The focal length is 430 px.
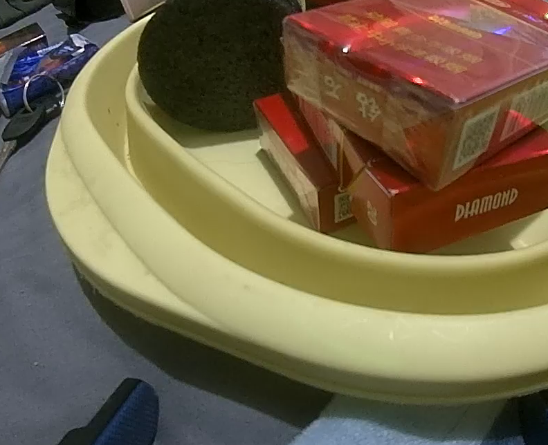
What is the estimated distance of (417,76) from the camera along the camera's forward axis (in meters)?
0.075

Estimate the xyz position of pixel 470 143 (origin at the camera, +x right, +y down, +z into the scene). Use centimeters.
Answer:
(3.9, -1.7, 8.0)

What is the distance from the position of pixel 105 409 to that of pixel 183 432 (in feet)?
0.074

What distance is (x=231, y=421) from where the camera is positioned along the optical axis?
0.099 metres

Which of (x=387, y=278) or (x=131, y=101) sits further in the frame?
(x=131, y=101)

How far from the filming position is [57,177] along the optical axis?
109 millimetres

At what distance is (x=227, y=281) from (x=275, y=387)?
0.132 feet

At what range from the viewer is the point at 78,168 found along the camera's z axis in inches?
4.21

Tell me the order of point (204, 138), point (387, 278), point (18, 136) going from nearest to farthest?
1. point (387, 278)
2. point (204, 138)
3. point (18, 136)

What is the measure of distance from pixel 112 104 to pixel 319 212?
0.090 metres

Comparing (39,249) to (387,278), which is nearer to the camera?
(387,278)

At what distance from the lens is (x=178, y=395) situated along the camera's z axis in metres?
0.105

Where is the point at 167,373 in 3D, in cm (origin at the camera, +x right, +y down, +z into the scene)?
(-3.0, 4.0, 10.9)

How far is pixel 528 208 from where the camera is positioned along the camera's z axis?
0.329 feet

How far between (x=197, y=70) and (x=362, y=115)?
77 millimetres

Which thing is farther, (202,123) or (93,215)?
(202,123)

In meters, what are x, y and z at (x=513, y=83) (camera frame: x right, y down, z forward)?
(0.048, -0.030, 0.075)

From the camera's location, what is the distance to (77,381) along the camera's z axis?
109 millimetres

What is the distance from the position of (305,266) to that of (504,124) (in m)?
0.054

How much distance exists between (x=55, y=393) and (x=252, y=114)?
115 mm

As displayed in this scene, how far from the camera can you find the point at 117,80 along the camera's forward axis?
0.151 meters

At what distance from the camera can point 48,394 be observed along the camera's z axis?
4.20 inches

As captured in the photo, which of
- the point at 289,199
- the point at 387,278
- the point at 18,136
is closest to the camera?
the point at 387,278
